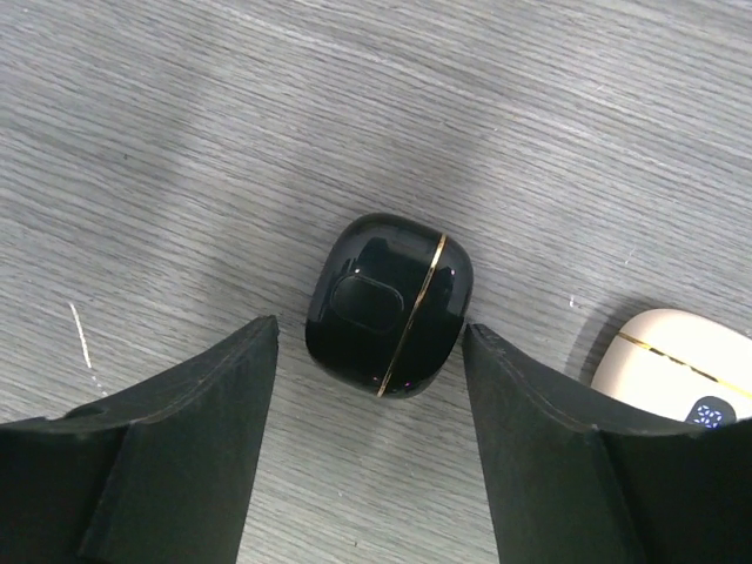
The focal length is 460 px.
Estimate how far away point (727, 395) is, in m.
0.12
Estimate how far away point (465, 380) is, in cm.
15.3
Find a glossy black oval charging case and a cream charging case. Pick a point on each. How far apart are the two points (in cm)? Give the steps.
Glossy black oval charging case: pixel (393, 293), depth ≈ 13.0 cm
Cream charging case: pixel (679, 367), depth ≈ 12.6 cm
Difference across the image ≈ 8.2 cm
Depth difference = 13.0 − 12.6 = 0.4 cm
Straight-line distance = √(difference across the image² + depth difference²) = √(8.2² + 0.4²) = 8.2 cm
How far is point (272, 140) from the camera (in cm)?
15.1
